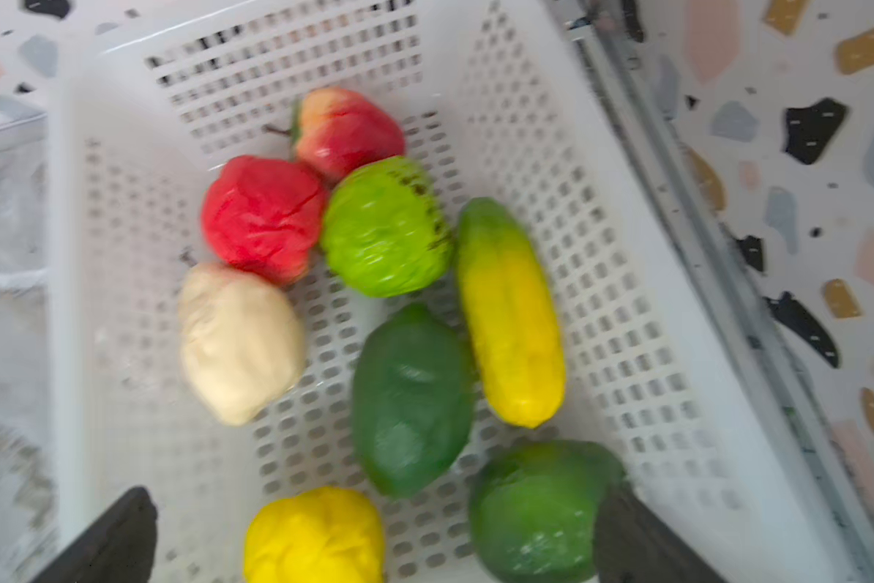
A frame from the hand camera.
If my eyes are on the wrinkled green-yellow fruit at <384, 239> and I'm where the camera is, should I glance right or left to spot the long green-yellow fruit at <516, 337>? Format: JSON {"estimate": "right"}
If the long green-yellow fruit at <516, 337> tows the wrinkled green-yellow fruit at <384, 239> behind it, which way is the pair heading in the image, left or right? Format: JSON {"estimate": "right"}
